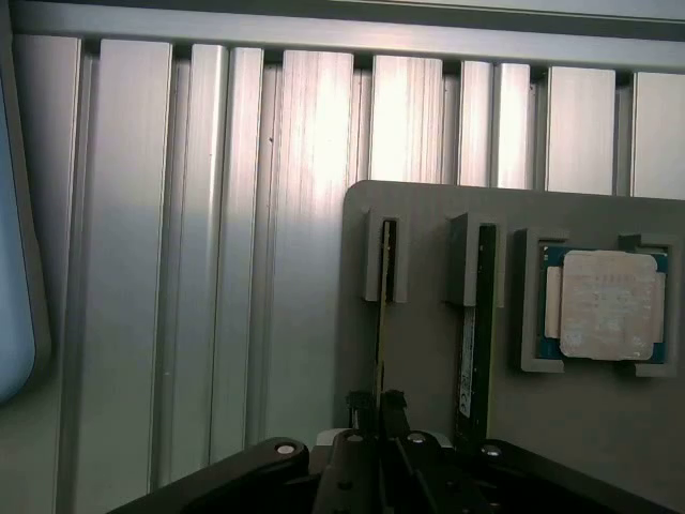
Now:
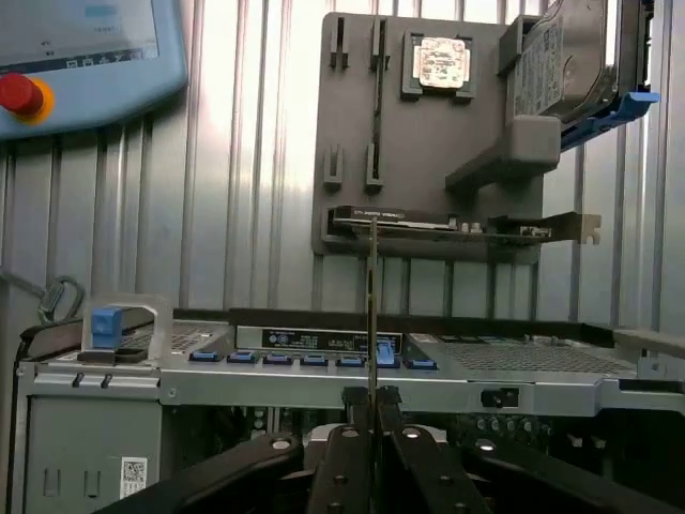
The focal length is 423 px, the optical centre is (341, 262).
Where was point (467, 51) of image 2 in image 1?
[660, 278]
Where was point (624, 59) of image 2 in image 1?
out of view
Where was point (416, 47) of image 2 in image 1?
[552, 271]
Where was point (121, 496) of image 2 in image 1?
out of view
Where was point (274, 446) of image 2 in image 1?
on the gripper
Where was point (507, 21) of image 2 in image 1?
out of view
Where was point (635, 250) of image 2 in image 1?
out of view
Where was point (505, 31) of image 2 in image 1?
out of view
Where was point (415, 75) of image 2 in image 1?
[550, 332]
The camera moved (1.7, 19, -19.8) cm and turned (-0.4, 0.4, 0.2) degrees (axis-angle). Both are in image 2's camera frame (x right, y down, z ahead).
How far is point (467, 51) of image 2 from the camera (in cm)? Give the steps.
Same point in image 1: (660, 278)
Lens distortion: small
Without the rotation = (660, 278) rotated by (0.4, -0.4, -0.2) degrees = (655, 274)
Disparity in y = 274 − 51 = 223 px
Pixels from centre = 274 − 262 = 12 px
Depth = (focal length × move down − pixels from centre × move ahead) ÷ disparity = (423 × 19 − 12 × (-19.8)) ÷ 223 = (8037 − (-237.6)) ÷ 223 = 8274.6 ÷ 223 = 37.1 cm
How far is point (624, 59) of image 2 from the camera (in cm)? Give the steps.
Same point in image 1: out of view, so can't triangulate
Depth by eye ≈ 23.5 cm
